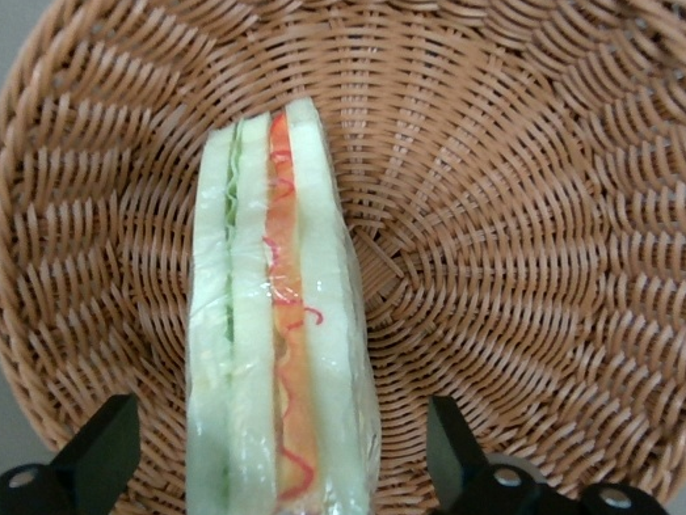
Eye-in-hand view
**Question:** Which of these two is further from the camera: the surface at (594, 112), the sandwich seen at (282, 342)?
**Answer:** the surface at (594, 112)

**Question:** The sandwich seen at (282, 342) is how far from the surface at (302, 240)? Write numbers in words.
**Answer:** three centimetres

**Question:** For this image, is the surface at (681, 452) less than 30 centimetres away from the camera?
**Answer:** yes

